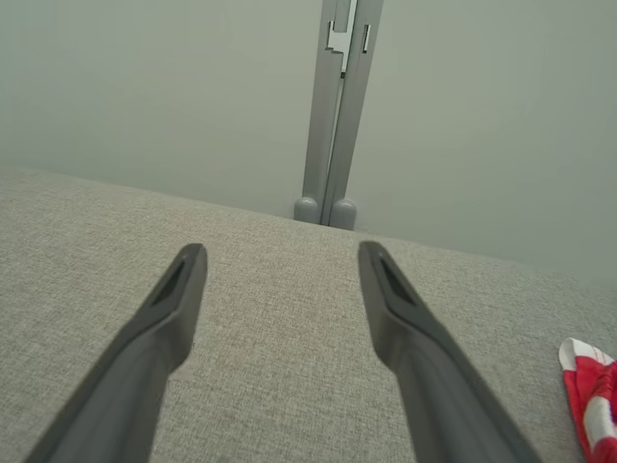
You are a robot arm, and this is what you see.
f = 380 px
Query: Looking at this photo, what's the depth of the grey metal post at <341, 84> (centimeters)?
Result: Around 51.6 cm.
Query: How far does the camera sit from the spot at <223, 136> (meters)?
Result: Estimated at 0.568 m.
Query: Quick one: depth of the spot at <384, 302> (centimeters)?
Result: 8.9 cm from the camera.
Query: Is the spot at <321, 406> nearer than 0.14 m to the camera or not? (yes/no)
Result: no
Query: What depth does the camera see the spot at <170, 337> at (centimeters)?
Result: It's about 7.9 cm away.
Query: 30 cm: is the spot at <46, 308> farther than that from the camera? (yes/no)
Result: no
